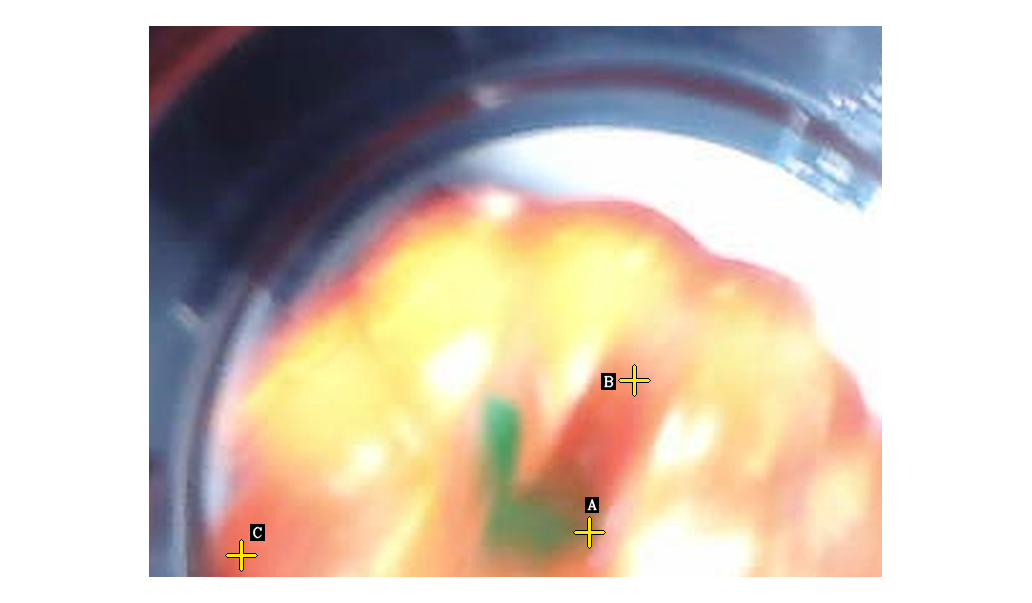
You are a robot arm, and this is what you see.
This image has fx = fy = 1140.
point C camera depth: 121 mm
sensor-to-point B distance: 115 mm
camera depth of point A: 112 mm
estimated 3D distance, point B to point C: 45 mm
